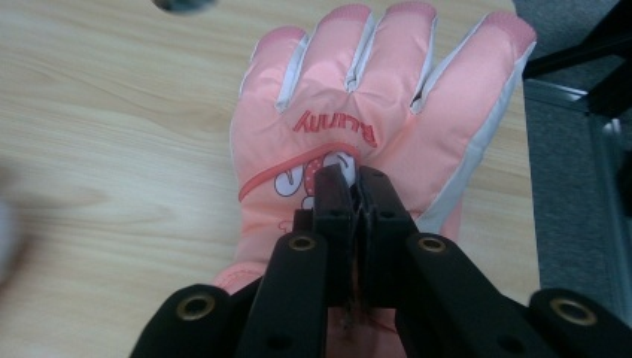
Could you check if the pink glove seen at (373, 112) is closer to the camera than 25 centimeters? True or false? Answer: True.
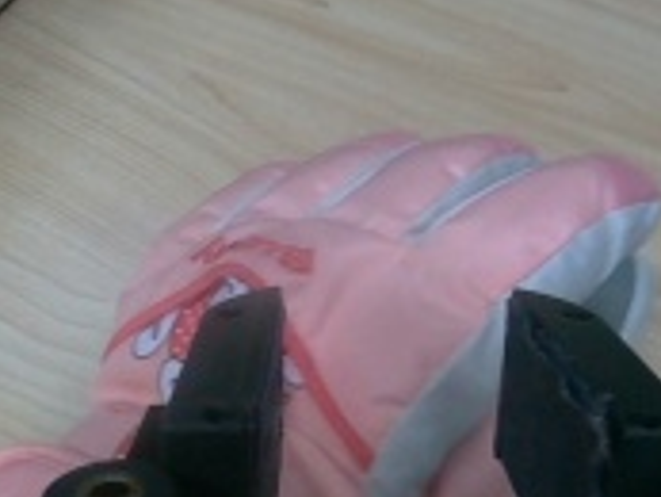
Could you check if the pink glove seen at (403, 261) is closer to the camera than 8.7 centimeters? True or false? Answer: False.
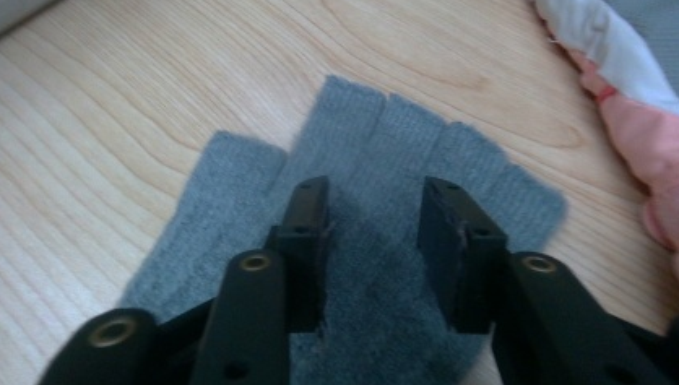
Could you check if the pink cuff seen at (645, 137) is closer to the camera than 20 centimeters? True or false? Answer: True.
